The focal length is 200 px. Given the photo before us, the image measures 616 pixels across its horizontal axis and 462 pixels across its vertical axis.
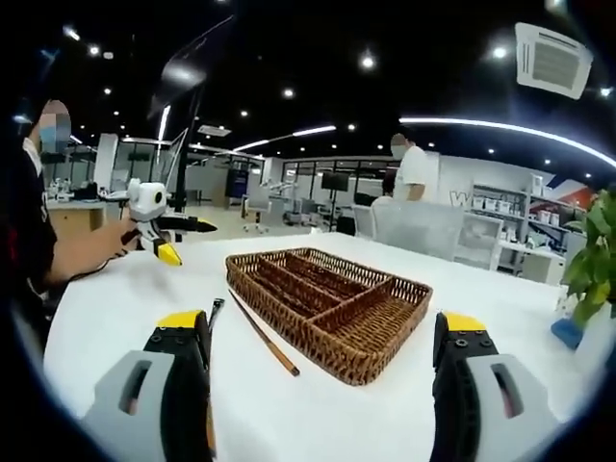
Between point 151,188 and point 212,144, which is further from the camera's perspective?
point 212,144

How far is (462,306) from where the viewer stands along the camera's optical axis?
0.362m

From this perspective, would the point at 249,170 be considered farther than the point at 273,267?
Yes

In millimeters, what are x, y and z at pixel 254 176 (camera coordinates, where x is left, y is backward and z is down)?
(1784, -5407, -1328)

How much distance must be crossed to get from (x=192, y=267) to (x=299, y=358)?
0.356m

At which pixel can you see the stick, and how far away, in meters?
(263, 335), 0.244 meters

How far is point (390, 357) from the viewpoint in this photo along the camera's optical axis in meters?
0.201

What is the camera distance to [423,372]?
187 mm

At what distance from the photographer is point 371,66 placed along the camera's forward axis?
222.9 centimetres

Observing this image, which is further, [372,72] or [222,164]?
[222,164]

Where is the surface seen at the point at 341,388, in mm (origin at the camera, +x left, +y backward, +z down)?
(-26, -172, 185)

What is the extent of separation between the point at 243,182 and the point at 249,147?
109.1cm

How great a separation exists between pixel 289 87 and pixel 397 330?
154.89 inches

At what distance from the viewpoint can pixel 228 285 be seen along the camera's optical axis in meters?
0.375

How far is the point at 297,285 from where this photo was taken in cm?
35.5

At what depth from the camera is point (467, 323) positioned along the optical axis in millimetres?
74

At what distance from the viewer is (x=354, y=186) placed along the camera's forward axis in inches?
222.56

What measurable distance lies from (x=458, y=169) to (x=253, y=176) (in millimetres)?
5331
